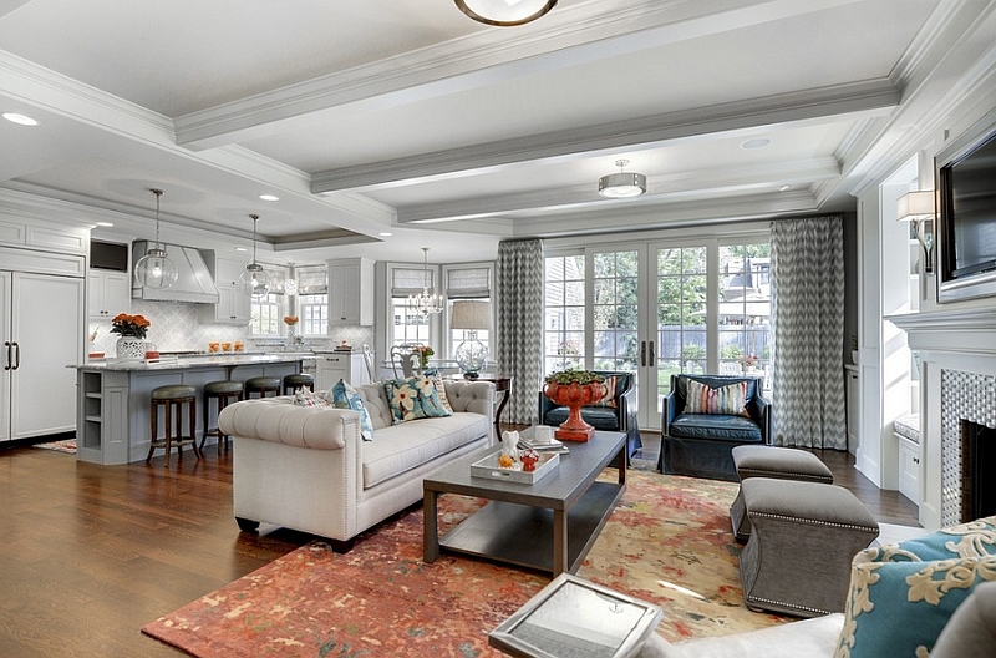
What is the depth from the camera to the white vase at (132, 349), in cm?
538.3
